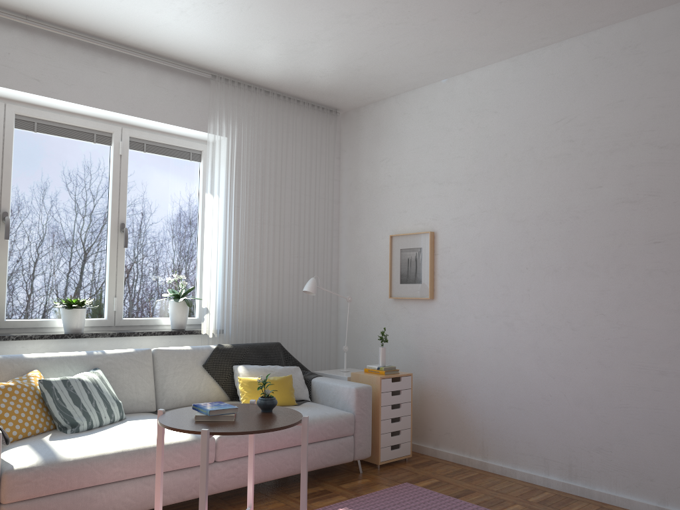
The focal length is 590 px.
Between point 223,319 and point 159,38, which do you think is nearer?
point 159,38

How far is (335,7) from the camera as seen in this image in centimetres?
348

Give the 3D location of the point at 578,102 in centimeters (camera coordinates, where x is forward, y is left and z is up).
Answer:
(377, -153, 104)

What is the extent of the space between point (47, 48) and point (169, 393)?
235 cm

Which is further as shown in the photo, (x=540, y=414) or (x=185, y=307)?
(x=185, y=307)

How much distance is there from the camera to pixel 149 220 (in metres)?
4.47

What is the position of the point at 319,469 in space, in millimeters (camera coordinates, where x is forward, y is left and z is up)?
(3731, 133, -1292)

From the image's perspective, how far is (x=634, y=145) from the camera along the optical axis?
3.50 meters

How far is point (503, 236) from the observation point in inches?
163

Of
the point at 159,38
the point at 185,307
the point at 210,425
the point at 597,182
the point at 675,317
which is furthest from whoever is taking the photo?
the point at 185,307

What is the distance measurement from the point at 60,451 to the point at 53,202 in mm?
1906

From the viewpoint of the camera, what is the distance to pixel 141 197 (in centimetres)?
443

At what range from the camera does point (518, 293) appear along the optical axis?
13.2 feet

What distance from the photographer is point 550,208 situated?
3879 millimetres

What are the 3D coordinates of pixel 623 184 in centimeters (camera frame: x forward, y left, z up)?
(354, -170, 48)

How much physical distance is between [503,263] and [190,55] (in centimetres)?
267

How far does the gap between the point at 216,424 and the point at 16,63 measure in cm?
273

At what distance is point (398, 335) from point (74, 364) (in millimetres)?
2449

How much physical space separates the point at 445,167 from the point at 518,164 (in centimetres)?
63

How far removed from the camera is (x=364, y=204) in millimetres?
5187

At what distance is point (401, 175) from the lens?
192 inches

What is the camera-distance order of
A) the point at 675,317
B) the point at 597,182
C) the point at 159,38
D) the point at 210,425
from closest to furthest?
the point at 210,425
the point at 675,317
the point at 597,182
the point at 159,38

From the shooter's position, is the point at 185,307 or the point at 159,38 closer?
the point at 159,38
